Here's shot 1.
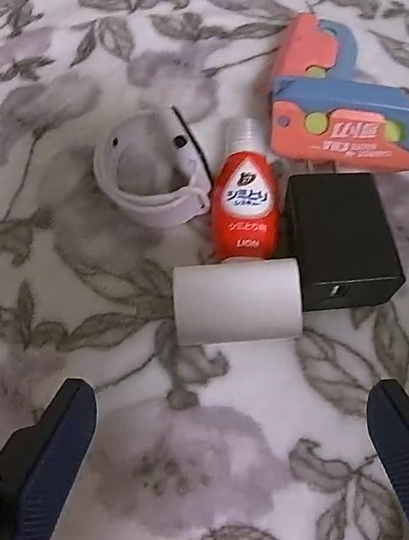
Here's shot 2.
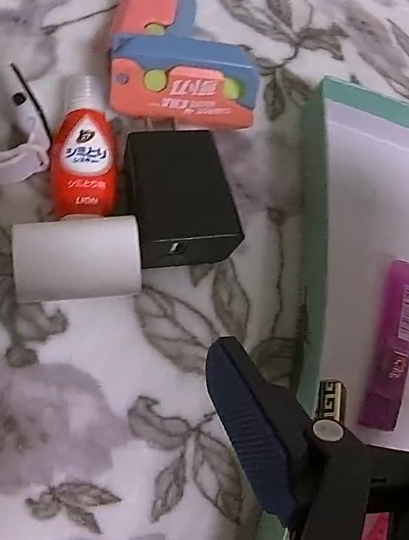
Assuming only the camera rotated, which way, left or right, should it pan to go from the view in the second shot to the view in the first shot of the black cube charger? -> Left
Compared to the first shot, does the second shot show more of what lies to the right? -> Yes
